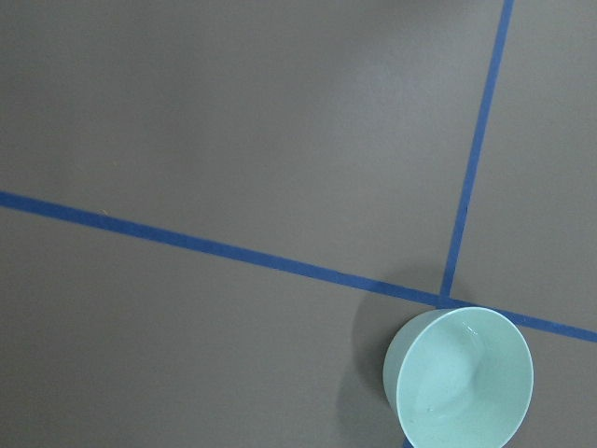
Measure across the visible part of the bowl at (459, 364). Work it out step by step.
Actual size ≈ 11.9 cm
Opposite edges: (383, 377), (533, 377)
Size in the image = 533 − 383 = 150 px
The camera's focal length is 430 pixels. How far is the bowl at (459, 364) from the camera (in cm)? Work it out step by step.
Depth = focal length × actual size / size in the image = 430 × 11.9 / 150 = 34.1 cm
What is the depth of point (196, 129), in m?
0.315
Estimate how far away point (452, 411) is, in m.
0.365
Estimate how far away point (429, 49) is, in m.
0.362
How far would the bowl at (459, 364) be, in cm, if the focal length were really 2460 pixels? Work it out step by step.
Depth = focal length × actual size / size in the image = 2460 × 11.9 / 150 = 195.2 cm
